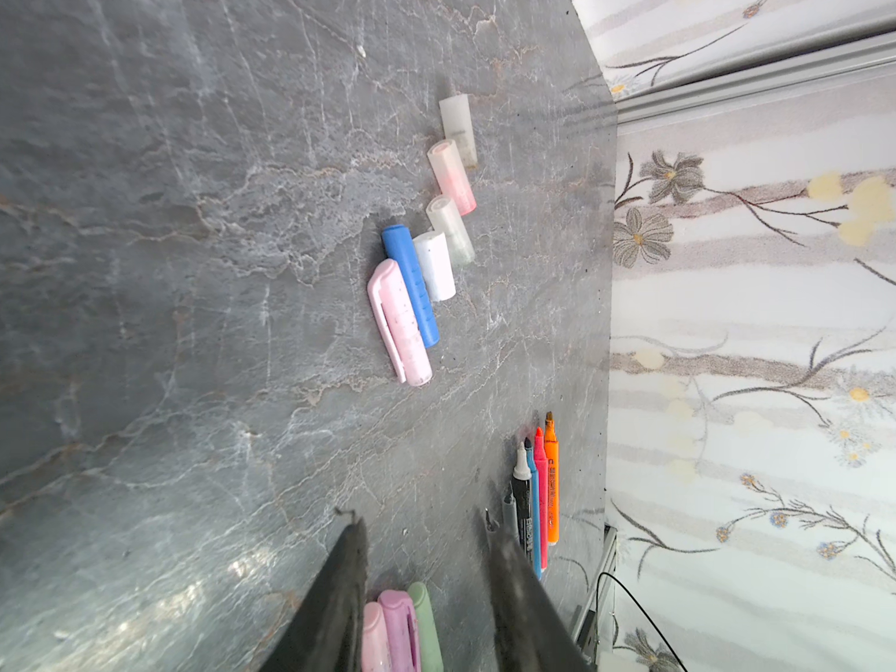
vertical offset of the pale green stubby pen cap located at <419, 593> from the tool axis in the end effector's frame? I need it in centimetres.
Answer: Down: 11.7 centimetres.
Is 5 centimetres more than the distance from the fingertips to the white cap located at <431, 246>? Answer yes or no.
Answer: No.
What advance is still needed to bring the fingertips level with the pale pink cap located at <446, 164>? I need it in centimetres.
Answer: 15.0 centimetres.
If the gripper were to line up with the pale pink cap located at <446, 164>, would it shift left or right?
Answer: Right.
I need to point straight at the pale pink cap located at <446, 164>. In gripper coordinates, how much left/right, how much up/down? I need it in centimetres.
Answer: Right: 1.0 centimetres, up: 6.5 centimetres.
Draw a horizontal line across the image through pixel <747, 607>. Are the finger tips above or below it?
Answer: Above.
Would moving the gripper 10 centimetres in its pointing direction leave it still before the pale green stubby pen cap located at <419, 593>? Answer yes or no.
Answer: No.
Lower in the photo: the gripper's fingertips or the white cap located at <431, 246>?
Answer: The gripper's fingertips.
